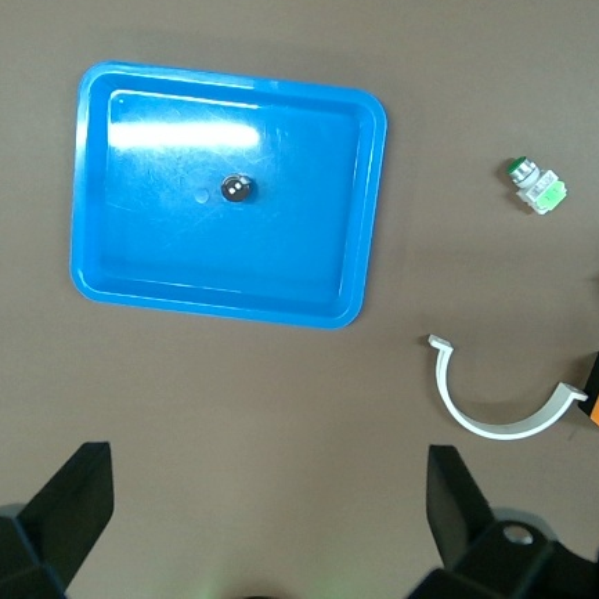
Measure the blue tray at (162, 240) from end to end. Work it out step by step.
Actual size ≈ 33.1 cm
Endpoints: (75, 178), (374, 212)
Size in pixels = √((374 - 75)² + (212 - 178)²) = 301 px
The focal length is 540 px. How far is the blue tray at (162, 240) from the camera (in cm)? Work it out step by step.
Depth = focal length · actual size / size in pixels = 540 · 33.1 / 301 = 59.4 cm
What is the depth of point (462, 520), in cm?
11.6
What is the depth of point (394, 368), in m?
0.647
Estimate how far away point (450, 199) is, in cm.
61.1
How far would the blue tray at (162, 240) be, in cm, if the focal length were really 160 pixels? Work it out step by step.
Depth = focal length · actual size / size in pixels = 160 · 33.1 / 301 = 17.6 cm
